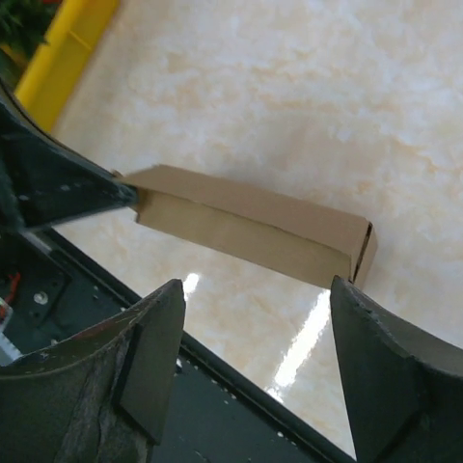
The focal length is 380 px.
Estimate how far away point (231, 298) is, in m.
0.369
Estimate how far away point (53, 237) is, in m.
0.450
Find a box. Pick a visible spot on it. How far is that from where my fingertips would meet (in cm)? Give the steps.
Where the fingertips would meet: pixel (257, 286), depth ≈ 14.9 cm
Box: pixel (309, 241), depth ≈ 24.9 cm
Ahead = object depth - fingertip depth = 24.9 - 14.9 = 10.0 cm
Right of the fingertips ≈ 3.1 cm
Down from the fingertips ≈ -1.6 cm
Straight-line distance = sqrt(ahead^2 + right^2 + down^2) = sqrt(10.0^2 + 3.1^2 + (-1.6)^2) = 10.6 cm
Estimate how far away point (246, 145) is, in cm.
39.1
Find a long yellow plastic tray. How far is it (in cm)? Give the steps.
Pixel: (53, 71)
Edge pixels: (44, 44), (84, 66)
Size in the image = sqrt((84 - 44)^2 + (66 - 44)^2) = 46 px
Physical size ≈ 5.6 cm
Depth = focal length * physical size / size in the image = 380 * 5.6 / 46 = 46.3 cm
